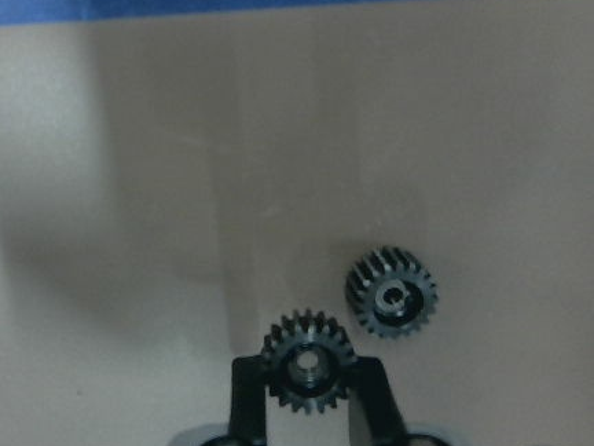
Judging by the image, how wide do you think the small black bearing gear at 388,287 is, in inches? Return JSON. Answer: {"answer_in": 0.8}
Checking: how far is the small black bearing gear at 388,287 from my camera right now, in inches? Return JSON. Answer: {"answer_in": 6.2}
